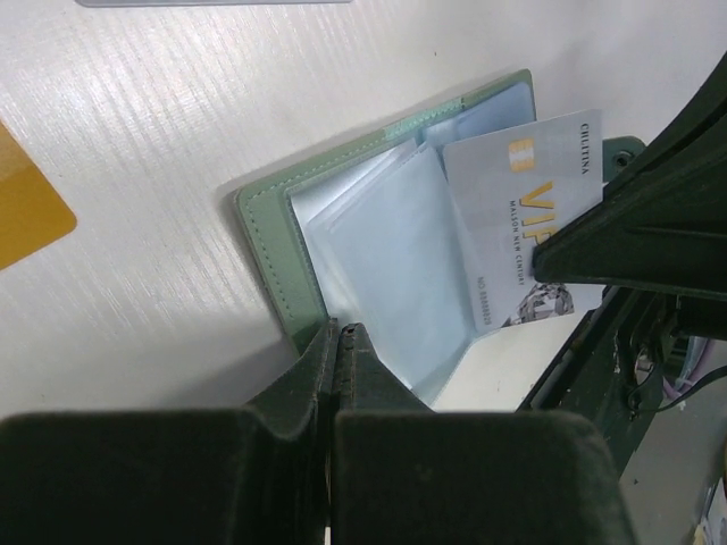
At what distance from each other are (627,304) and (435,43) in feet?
0.81

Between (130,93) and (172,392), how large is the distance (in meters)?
0.08

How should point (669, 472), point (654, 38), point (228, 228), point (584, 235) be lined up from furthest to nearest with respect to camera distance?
point (669, 472) > point (654, 38) > point (584, 235) > point (228, 228)

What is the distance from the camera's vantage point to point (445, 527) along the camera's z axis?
2.8 cm

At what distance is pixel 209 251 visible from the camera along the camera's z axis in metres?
0.13

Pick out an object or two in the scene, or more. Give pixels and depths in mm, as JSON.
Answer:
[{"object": "silvery VIP card", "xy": [511, 216], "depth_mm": 171}, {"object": "holder", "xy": [264, 233], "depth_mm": 132}]

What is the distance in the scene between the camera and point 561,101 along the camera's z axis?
240mm

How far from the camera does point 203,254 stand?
125 millimetres

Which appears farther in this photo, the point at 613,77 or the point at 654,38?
the point at 654,38

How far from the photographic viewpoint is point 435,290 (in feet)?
0.58

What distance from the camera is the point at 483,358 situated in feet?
0.70

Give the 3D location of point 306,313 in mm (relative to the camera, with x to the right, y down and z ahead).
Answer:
(-19, 12, 143)

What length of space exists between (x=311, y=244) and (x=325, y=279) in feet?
0.04

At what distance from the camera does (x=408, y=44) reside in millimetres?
166

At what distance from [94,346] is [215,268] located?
36mm

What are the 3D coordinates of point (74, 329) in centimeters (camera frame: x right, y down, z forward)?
(-7.0, 1.2, 10.6)

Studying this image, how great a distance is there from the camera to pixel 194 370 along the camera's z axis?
12.6cm

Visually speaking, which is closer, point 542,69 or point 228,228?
point 228,228
